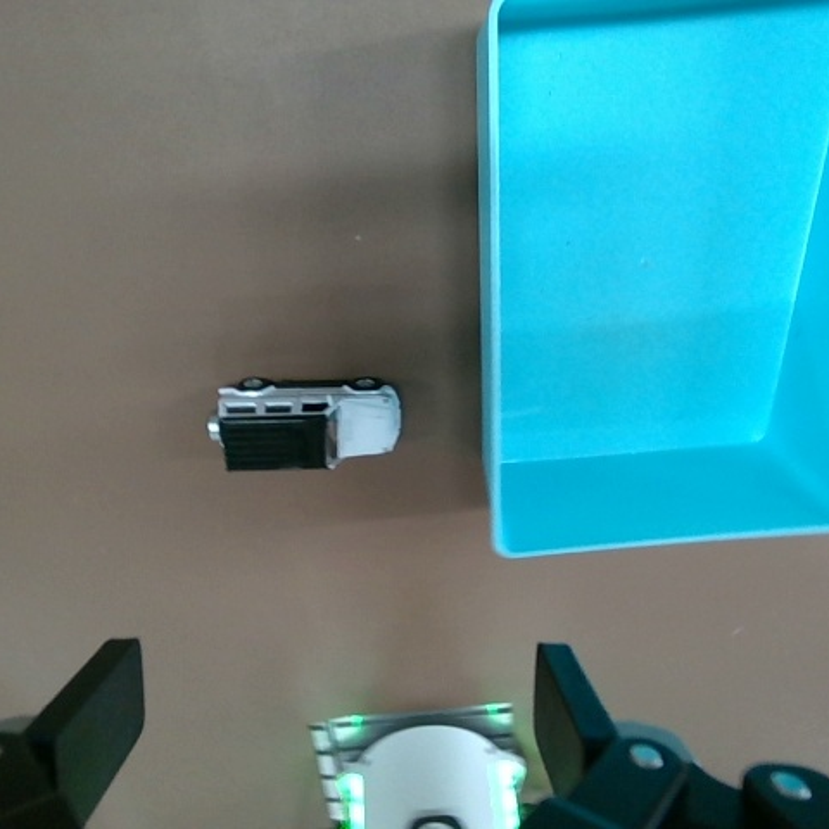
To get my fingers lined up with the teal bin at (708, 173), which way and how far do I move sideways? A rough figure will do. 22cm to the right
How far forward, along the gripper's axis, is the teal bin from the tips of the jaws? A rough figure will do. 28cm
If I want the jaws centered on the teal bin vertically in the wrist view, how far up or down do I go? A rough figure will do. 18cm up
